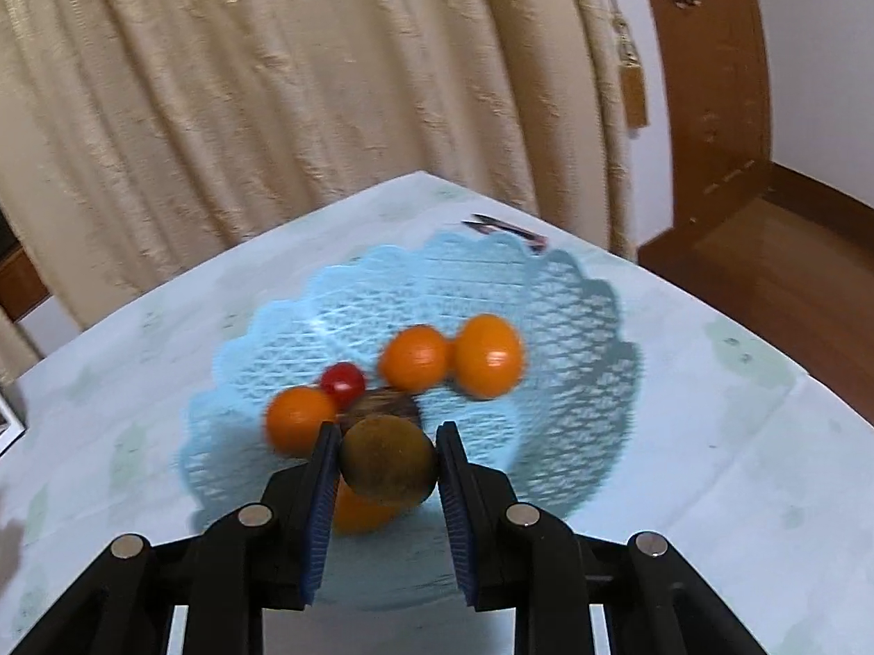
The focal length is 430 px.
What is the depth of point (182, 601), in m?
0.06
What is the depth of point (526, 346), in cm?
21.7
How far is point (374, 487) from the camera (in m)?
0.11
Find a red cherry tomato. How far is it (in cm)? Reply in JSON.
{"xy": [344, 383], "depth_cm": 23.0}
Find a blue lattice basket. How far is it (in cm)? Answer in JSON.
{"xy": [556, 433], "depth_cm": 17.2}
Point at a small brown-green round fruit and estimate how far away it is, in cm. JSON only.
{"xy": [387, 461], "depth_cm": 10.6}
